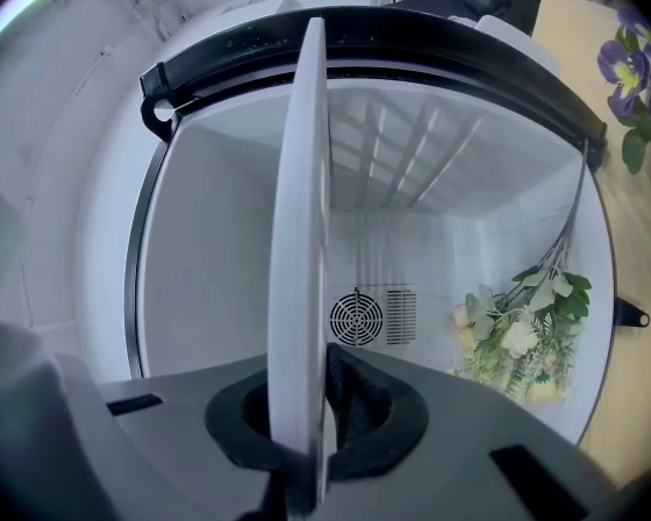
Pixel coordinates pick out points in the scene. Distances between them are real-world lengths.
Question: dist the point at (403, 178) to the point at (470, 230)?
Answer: About 19.8 centimeters.

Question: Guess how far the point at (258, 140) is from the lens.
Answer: About 12.5 centimeters.

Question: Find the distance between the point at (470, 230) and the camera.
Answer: About 26.3 centimeters.

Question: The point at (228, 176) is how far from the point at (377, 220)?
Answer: About 21.3 centimeters.

